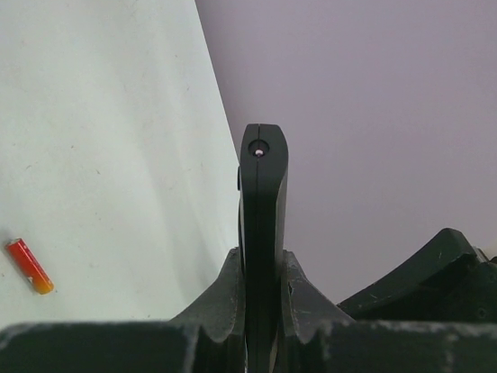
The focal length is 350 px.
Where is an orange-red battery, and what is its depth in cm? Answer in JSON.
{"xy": [17, 248], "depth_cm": 23.3}
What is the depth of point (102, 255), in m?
0.314
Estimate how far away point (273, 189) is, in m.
0.091
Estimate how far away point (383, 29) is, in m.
0.628
